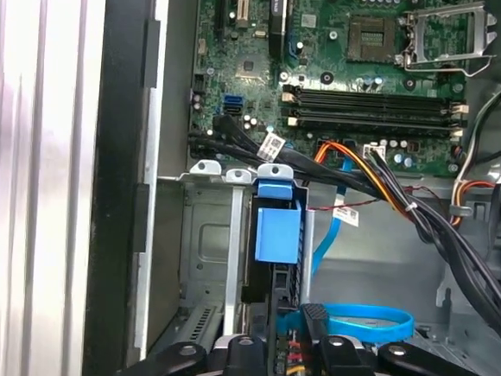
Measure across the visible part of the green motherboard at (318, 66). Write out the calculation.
Actual span ≈ 24.2 cm
Edges: (195, 56), (464, 78)
Span in pixels = √((464 - 195)² + (78 - 56)²) = 270 px
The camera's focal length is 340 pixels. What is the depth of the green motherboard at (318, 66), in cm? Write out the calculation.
Depth = focal length · actual span / span in pixels = 340 · 24.2 / 270 = 30.5 cm
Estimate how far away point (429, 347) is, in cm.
27.6
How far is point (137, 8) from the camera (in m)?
0.152
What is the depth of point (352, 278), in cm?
32.5
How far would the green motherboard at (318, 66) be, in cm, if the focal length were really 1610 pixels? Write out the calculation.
Depth = focal length · actual span / span in pixels = 1610 · 24.2 / 270 = 144.3 cm
